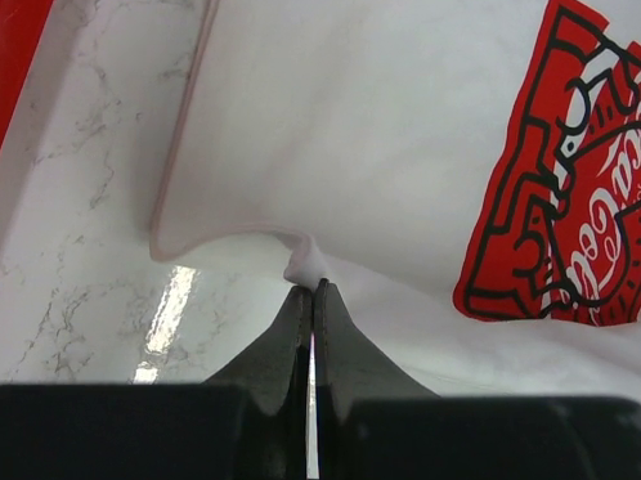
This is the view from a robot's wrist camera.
The spot at pixel (548, 317) is how far from the camera?
a. 28.6 centimetres b. 43.3 centimetres
b.
Tell which is farther away: the spot at pixel (563, 281) or the spot at pixel (133, 233).
a. the spot at pixel (563, 281) b. the spot at pixel (133, 233)
a.
Measure the straight-line distance from the spot at pixel (46, 164) to the spot at pixel (332, 313).
a. 57.3 centimetres b. 18.0 centimetres c. 32.1 centimetres d. 102.4 centimetres
b.
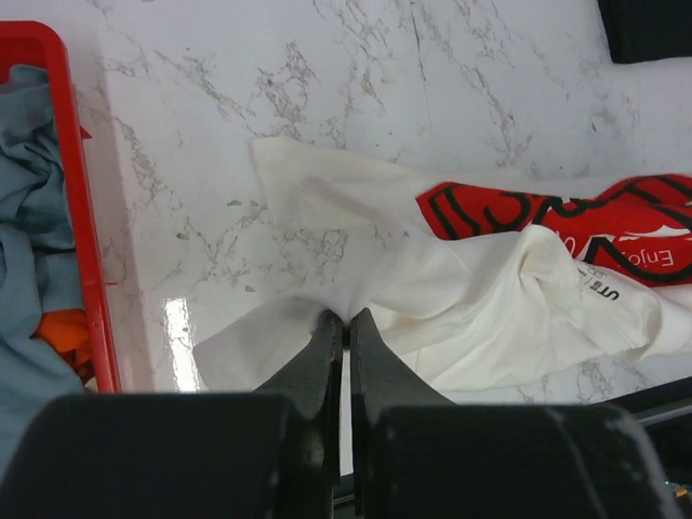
The spot at pixel (579, 396) is how far from the camera?
a. 53.7 centimetres b. 26.3 centimetres c. 109.9 centimetres
a.
Tell which is farther away: the spot at pixel (89, 275) or the spot at pixel (91, 135).
a. the spot at pixel (91, 135) b. the spot at pixel (89, 275)
a.
Measure the straight-line distance from the spot at pixel (154, 281) to the spot at pixel (280, 56).
a. 27.8 centimetres b. 14.0 centimetres
a.
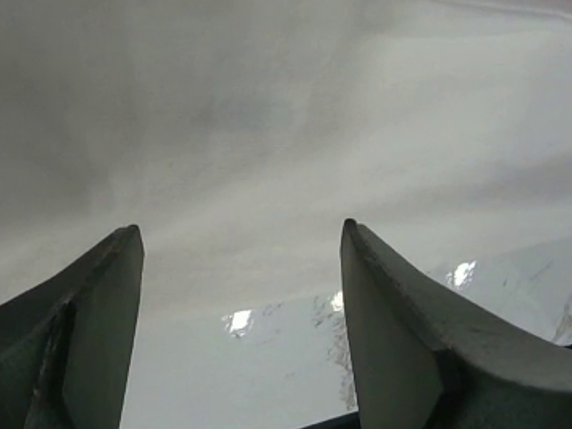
The spot at pixel (10, 246) is how far from the camera?
a. 15.6 centimetres b. 24.2 centimetres c. 10.1 centimetres d. 6.5 centimetres
a.
Tell which is farther away: the spot at pixel (474, 55) or the spot at pixel (357, 260).
a. the spot at pixel (357, 260) b. the spot at pixel (474, 55)
b.
Measure the straight-line distance from the spot at pixel (201, 145) to the spot at pixel (357, 166).
a. 3.0 centimetres b. 0.9 centimetres c. 1.6 centimetres d. 5.6 centimetres
d.
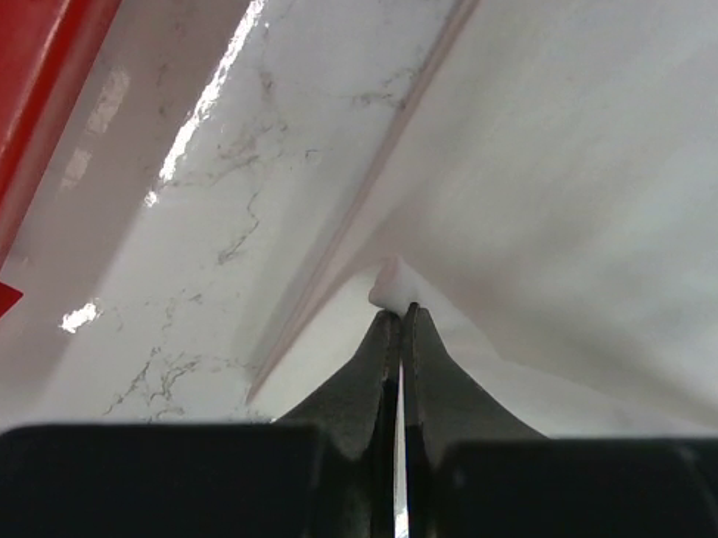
The spot at pixel (353, 224) is how far from the camera?
a. 12.3 centimetres b. 47.0 centimetres c. 19.2 centimetres d. 30.1 centimetres
c.
Tell which is farther away: the spot at pixel (712, 28) or the spot at pixel (155, 251).
a. the spot at pixel (712, 28) b. the spot at pixel (155, 251)
b.
Measure the straight-line distance from the spot at pixel (712, 28) to the spot at pixel (204, 111).
a. 24.7 centimetres b. 39.5 centimetres c. 15.4 centimetres d. 63.2 centimetres
c.
